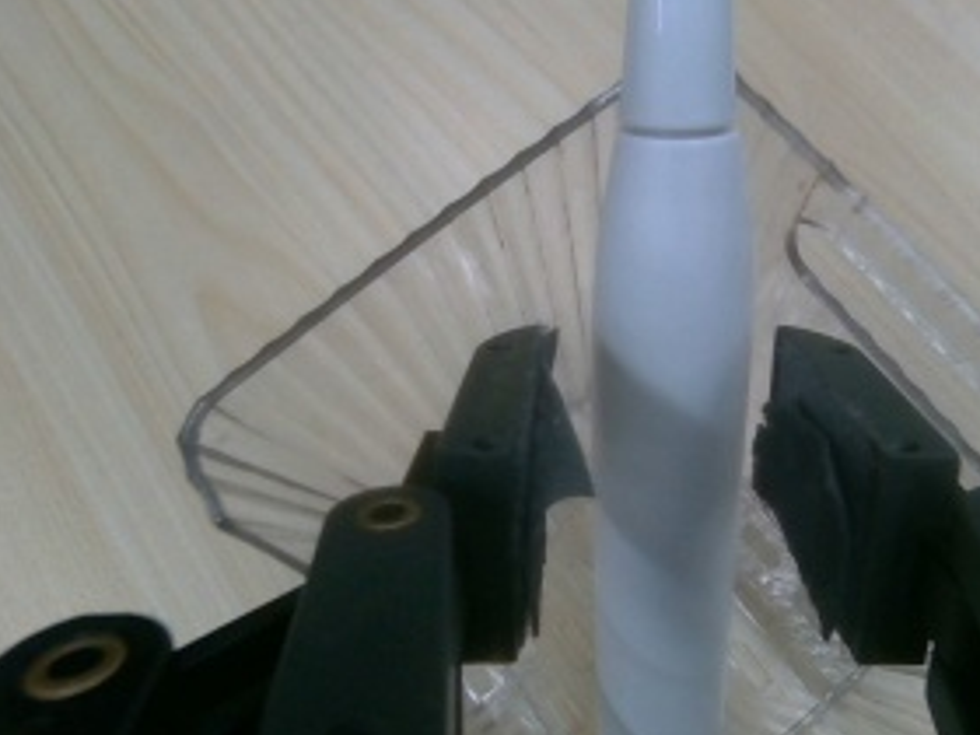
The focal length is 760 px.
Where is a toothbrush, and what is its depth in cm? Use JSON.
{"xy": [670, 302], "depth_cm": 8.3}
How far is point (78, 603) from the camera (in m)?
0.20
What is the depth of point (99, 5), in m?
0.26
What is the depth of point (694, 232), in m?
0.08
